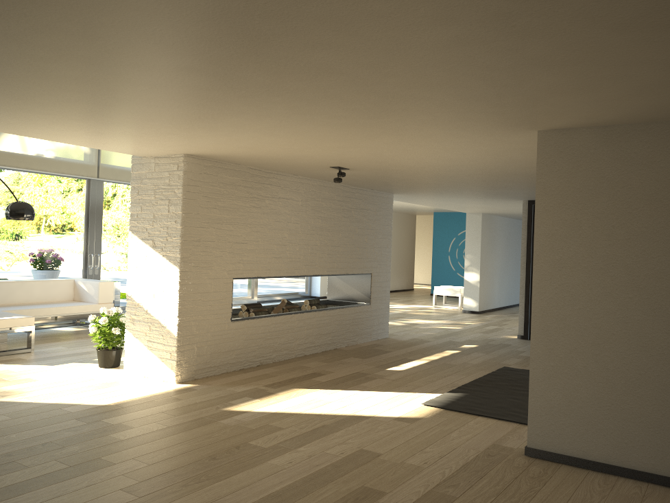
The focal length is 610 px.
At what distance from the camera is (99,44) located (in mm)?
2316

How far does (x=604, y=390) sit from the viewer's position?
11.2 ft

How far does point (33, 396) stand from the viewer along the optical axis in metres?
4.63

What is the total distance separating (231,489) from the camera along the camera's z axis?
3016mm

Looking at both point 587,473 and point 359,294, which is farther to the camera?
point 359,294

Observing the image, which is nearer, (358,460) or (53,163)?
(358,460)

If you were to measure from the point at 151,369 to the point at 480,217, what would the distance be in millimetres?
7913

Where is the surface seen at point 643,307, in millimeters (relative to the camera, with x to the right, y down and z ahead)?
(1682, 303, 3305)

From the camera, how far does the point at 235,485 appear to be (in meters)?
3.07

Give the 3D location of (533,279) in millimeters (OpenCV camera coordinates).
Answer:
(1192, 168, 3636)

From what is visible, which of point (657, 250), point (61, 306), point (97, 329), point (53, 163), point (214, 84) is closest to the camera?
point (214, 84)

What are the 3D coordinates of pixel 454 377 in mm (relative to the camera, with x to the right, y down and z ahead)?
(1140, 1205, 5815)

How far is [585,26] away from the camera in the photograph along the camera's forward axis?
6.38ft

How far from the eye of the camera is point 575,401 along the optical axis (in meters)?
3.50

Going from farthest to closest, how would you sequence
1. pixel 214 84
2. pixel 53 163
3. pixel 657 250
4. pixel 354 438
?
pixel 53 163 > pixel 354 438 > pixel 657 250 > pixel 214 84

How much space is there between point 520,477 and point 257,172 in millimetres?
3745

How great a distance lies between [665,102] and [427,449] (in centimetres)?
232

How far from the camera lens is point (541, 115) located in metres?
3.24

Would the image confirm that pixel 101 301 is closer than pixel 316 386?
No

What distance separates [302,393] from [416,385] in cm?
109

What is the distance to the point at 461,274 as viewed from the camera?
51.0 ft

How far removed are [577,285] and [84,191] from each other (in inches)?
296

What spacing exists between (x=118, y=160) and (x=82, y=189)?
0.74m
